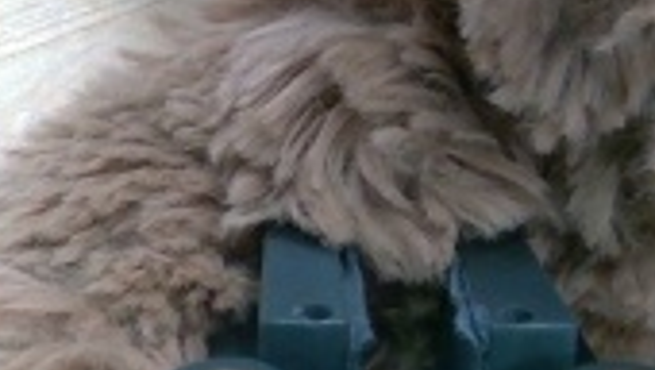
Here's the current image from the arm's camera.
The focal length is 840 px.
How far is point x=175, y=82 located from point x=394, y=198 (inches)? 1.2 inches.
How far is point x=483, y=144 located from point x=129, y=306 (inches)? 1.8 inches.
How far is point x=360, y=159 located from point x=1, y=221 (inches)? 1.7 inches.
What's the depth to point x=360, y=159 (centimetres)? 9.7 centimetres.
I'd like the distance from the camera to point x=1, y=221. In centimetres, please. 9.8 centimetres.
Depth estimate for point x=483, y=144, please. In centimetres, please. 9.9 centimetres.
